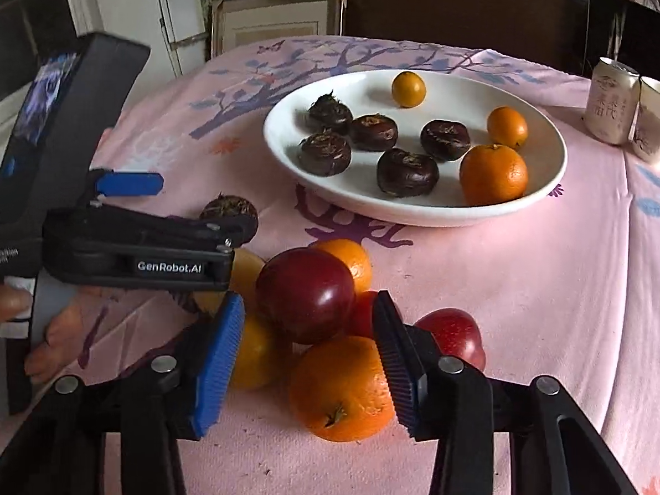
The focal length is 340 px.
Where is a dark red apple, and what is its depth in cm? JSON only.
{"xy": [305, 294], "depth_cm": 12.5}
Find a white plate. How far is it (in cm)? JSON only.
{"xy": [547, 181], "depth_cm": 18.2}
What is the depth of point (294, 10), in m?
1.155
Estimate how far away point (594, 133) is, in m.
0.278
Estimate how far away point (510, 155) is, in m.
0.183
